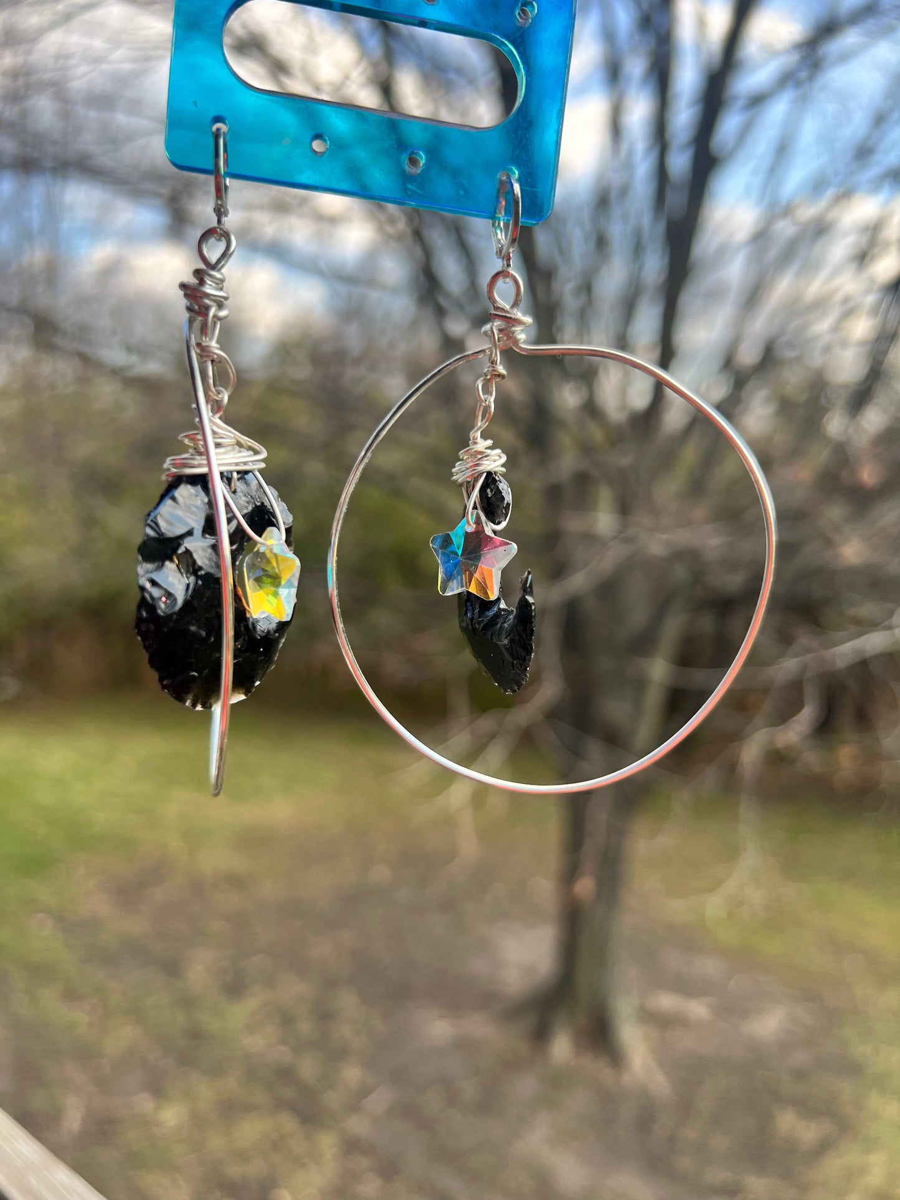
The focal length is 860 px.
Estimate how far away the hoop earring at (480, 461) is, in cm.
10.0
